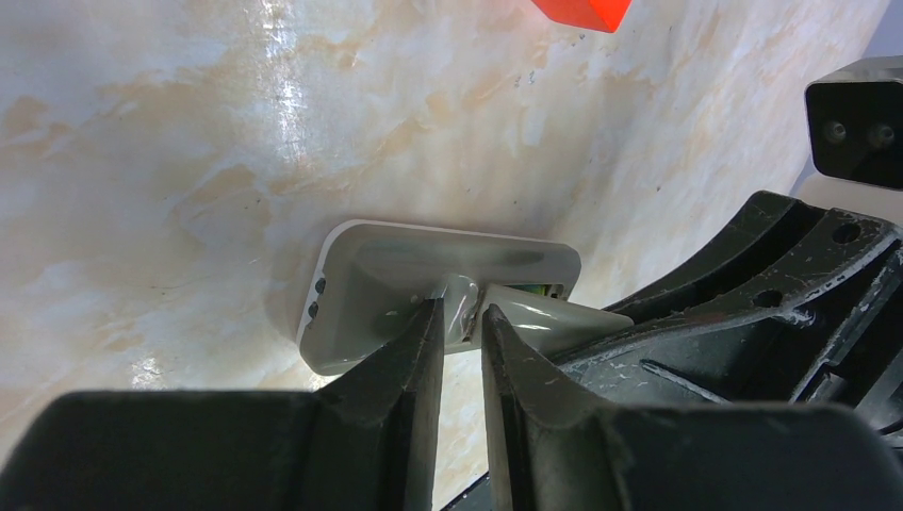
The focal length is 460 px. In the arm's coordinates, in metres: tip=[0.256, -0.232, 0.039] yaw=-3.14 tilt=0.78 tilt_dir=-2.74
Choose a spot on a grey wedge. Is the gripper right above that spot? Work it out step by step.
Grey wedge: at (548, 314)
Going straight down, the gripper lands at: (444, 304)
Offset right in the picture: about 0.032 m
Offset up in the picture: about -0.011 m
Picture right, in the arm's axes = (cos(yaw), sin(yaw)) = (cos(-3.14), sin(-3.14)) = (-1.000, -0.002)
Picture up, in the arm's axes = (-sin(yaw), cos(yaw)) = (0.002, -1.000)
Move = offset right * picture right + offset up * picture up = 0.032 * (-1.000, -0.002) + (-0.011) * (0.002, -1.000) = (-0.032, 0.011) m
Target = tip + move = (0.256, -0.232) + (-0.032, 0.011) = (0.224, -0.221) m
Distance to move = sqrt((-0.032)^2 + 0.011^2) = 0.034 m
Lined up (within 0.02 m)? 0.034 >= 0.02, so no
